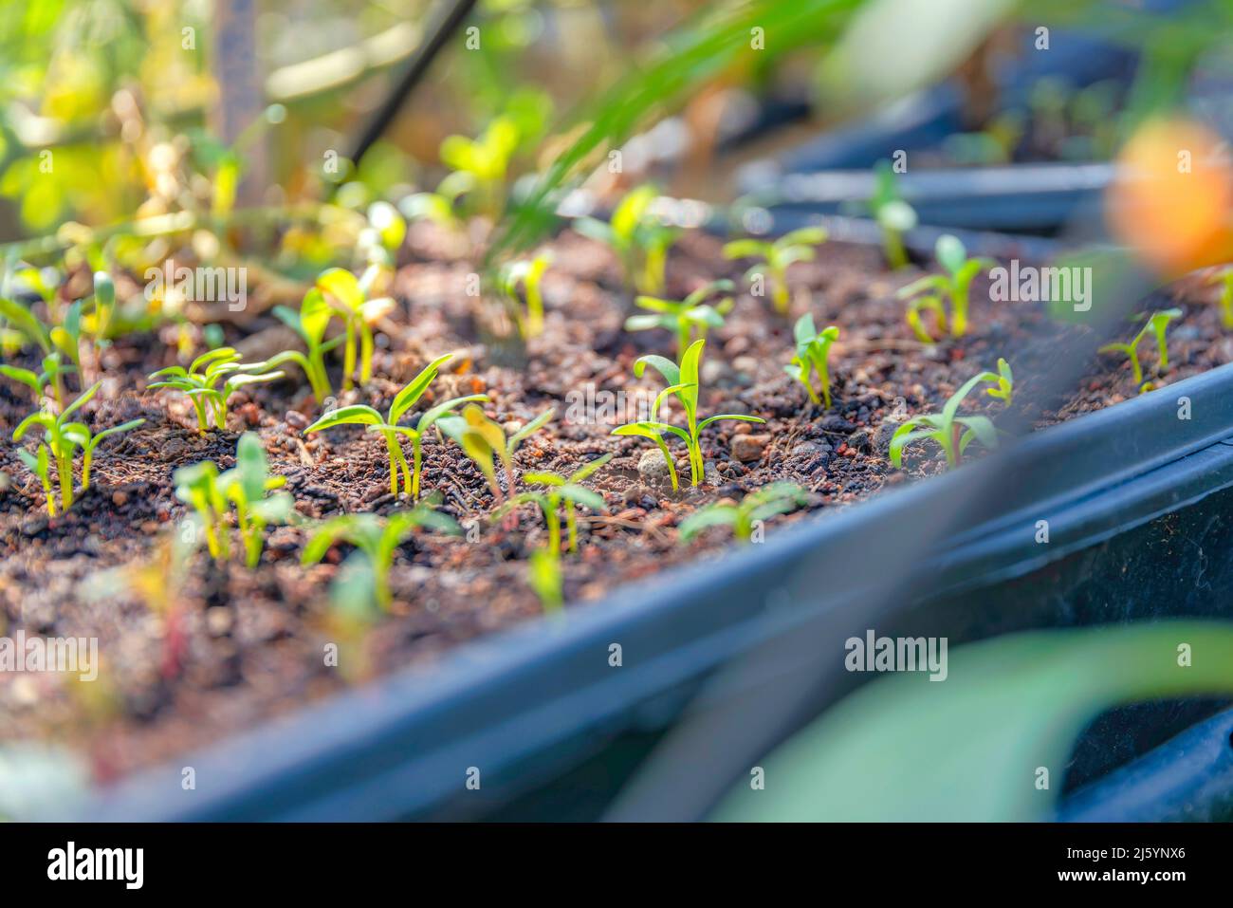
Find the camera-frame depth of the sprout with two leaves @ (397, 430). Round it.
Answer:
Roughly 35 centimeters
